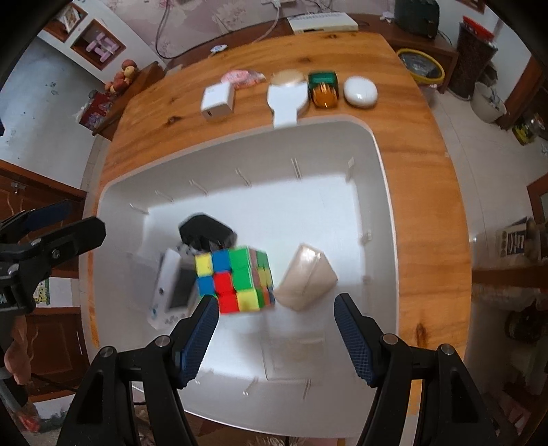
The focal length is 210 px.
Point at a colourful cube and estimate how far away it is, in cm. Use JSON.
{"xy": [236, 278], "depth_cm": 16.9}
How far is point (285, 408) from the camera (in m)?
0.14
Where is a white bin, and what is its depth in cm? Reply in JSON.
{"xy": [384, 191], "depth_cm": 12.3}
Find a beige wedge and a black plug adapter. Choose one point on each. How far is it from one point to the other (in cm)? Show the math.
Beige wedge: at (307, 278), depth ≈ 18.3 cm
Black plug adapter: at (207, 233), depth ≈ 20.7 cm
Difference across the image ≈ 10.5 cm
Depth difference = 20.7 − 18.3 = 2.4 cm
Total distance = √(difference across the image² + depth difference²) = √(10.5² + 2.4²) = 10.8 cm
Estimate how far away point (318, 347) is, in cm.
19.3
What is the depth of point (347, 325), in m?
0.09
